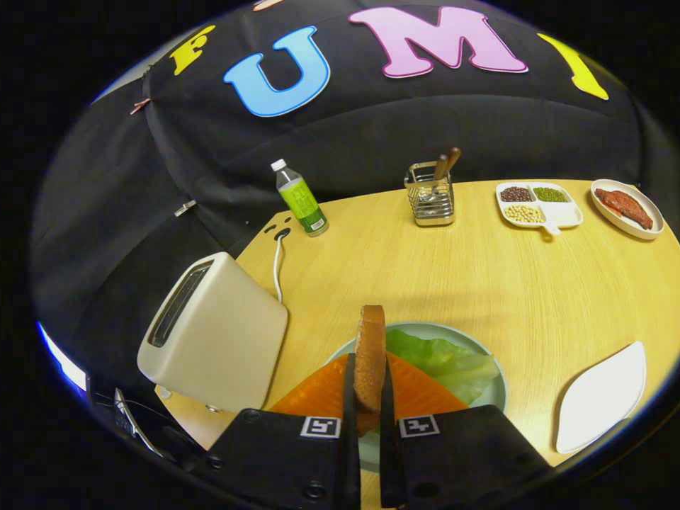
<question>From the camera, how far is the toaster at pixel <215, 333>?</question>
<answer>22.2 cm</answer>
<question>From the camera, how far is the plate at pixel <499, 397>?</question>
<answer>13.3 cm</answer>
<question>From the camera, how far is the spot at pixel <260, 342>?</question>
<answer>27.4 cm</answer>
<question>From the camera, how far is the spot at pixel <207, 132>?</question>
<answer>64.5 cm</answer>
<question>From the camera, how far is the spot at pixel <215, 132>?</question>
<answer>63.9 cm</answer>
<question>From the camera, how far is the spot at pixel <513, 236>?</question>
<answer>29.6 cm</answer>
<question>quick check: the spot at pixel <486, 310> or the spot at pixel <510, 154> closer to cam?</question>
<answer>the spot at pixel <486, 310></answer>
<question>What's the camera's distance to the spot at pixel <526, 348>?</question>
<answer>16.5 cm</answer>
